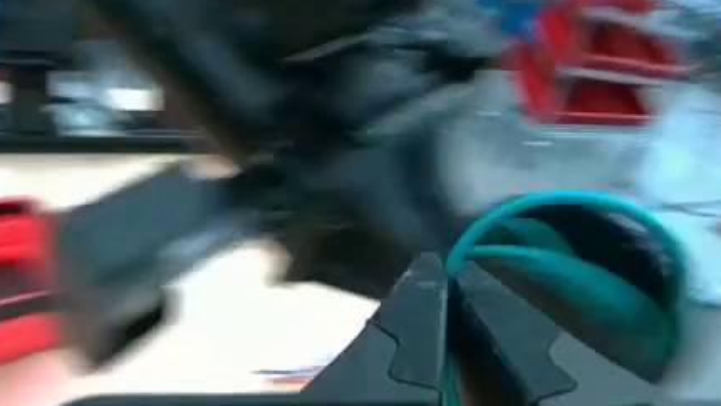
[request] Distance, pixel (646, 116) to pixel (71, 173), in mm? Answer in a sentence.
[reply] The actual distance between pixel (646, 116) and pixel (71, 173) is close to 3572 mm.
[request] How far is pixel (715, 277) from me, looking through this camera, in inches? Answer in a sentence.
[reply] In camera coordinates, pixel (715, 277) has a depth of 94.5 in.
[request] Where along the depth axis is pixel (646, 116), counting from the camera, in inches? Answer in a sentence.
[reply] From the lens, pixel (646, 116) is about 132.3 in away.
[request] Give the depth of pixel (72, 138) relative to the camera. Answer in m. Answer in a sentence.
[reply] The z-distance from the camera to pixel (72, 138) is 0.560 m.
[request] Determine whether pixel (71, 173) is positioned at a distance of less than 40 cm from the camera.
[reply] nope
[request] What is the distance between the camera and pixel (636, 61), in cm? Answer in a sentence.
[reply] Measured from the camera, pixel (636, 61) is 300.7 cm away.
